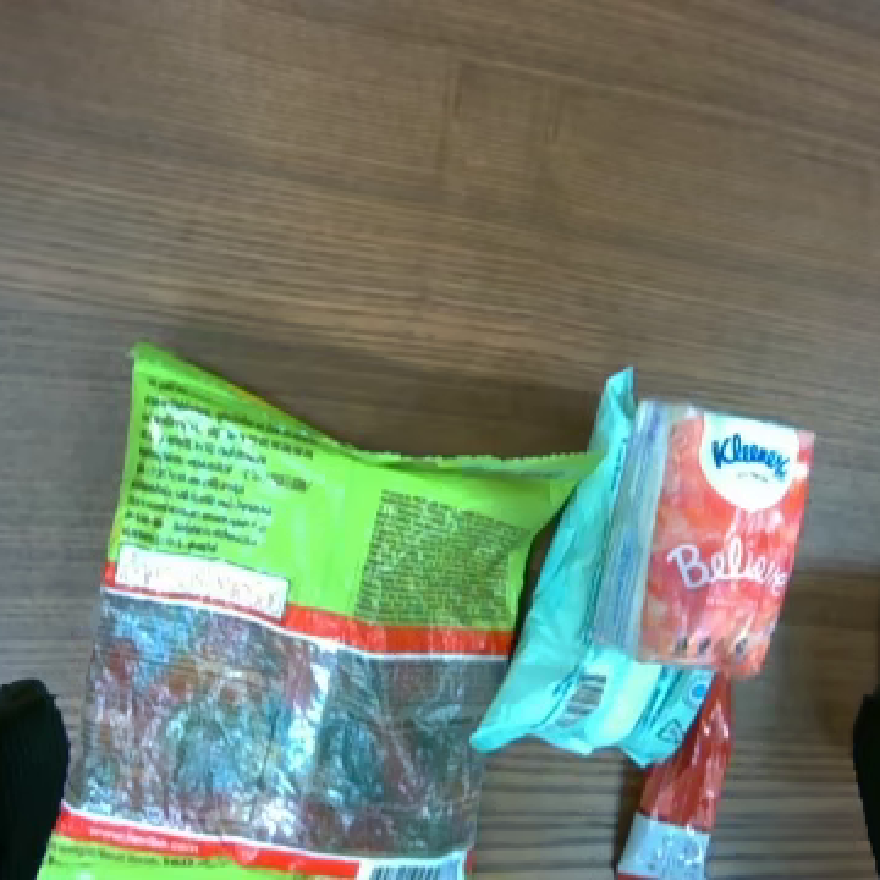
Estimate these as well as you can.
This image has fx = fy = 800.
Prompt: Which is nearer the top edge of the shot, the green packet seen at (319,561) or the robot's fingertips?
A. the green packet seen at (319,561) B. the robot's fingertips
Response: A.

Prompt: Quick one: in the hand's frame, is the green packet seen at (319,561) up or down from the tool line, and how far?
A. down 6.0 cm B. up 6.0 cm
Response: A.

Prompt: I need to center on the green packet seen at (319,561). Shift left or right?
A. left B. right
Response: A.

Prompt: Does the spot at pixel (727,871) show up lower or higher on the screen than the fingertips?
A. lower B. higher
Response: A.

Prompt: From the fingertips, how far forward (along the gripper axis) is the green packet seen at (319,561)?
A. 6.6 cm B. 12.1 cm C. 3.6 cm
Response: B.

